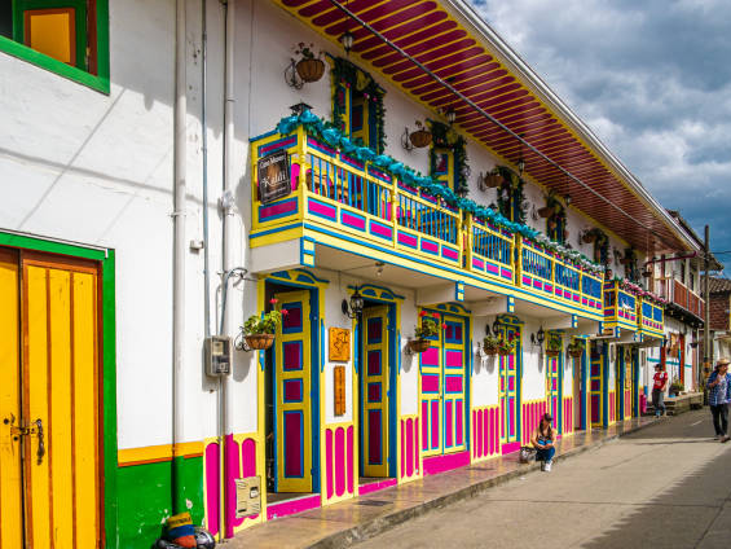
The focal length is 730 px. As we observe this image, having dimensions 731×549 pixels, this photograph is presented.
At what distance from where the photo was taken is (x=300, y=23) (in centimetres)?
1009

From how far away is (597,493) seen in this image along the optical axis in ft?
35.2

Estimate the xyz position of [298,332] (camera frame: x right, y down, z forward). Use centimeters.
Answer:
(-92, 79, 992)

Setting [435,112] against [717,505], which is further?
[435,112]

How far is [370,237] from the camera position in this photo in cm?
943

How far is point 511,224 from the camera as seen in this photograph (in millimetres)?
13840

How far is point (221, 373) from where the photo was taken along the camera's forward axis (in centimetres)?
807

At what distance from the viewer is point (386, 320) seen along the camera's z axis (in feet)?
39.0

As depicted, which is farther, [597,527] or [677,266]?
[677,266]

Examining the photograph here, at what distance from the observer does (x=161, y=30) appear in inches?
306

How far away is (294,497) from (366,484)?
1.76 metres

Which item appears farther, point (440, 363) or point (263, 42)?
point (440, 363)

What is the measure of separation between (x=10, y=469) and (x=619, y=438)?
1647cm

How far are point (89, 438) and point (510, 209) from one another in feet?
38.9

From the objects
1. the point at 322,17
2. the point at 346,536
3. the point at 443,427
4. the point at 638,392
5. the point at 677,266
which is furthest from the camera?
the point at 677,266

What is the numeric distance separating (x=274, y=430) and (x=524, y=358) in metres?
8.55

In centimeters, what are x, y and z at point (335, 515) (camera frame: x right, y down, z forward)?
(-37, 303, 914)

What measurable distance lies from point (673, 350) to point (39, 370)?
32.1 metres

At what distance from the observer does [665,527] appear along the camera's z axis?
8240 mm

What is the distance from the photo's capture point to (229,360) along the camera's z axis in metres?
8.18

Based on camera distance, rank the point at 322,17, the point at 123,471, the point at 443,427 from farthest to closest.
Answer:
the point at 443,427 → the point at 322,17 → the point at 123,471

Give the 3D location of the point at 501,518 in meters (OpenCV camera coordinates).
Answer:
(1.76, 3.15, 9.44)

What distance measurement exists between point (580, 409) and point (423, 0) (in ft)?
48.3
